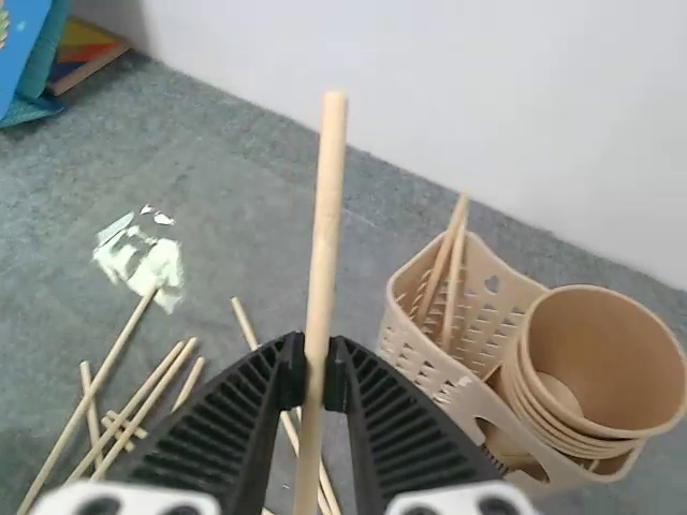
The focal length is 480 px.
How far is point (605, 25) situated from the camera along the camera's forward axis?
0.36 m

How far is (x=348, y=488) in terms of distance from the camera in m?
0.36

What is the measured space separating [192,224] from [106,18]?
1.035ft

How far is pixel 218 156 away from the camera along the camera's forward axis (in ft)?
1.72

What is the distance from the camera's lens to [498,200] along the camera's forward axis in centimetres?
52.3

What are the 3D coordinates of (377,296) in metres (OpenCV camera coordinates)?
(0.021, 0.036, 0.447)

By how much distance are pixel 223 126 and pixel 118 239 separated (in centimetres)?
17.8

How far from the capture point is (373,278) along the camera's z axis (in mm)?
457

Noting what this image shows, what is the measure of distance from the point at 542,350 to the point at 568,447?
0.230ft

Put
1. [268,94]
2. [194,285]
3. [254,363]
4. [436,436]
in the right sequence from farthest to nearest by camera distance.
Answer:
[268,94] → [194,285] → [254,363] → [436,436]

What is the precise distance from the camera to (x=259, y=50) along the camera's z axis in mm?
520

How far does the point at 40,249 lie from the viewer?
44.4cm

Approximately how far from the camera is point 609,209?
478 millimetres

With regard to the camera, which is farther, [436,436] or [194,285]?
[194,285]

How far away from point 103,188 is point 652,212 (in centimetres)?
53.3

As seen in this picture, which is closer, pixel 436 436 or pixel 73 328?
pixel 436 436

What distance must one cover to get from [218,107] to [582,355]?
46.6cm

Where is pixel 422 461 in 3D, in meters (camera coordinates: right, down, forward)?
(0.012, 0.036, 0.086)

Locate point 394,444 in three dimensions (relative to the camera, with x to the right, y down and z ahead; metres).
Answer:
(0.007, 0.035, 0.091)

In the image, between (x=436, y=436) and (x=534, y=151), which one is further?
(x=534, y=151)

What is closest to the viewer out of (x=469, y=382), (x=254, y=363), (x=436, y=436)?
(x=436, y=436)

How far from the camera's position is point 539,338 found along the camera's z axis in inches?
11.38

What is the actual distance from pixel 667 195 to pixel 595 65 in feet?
0.47
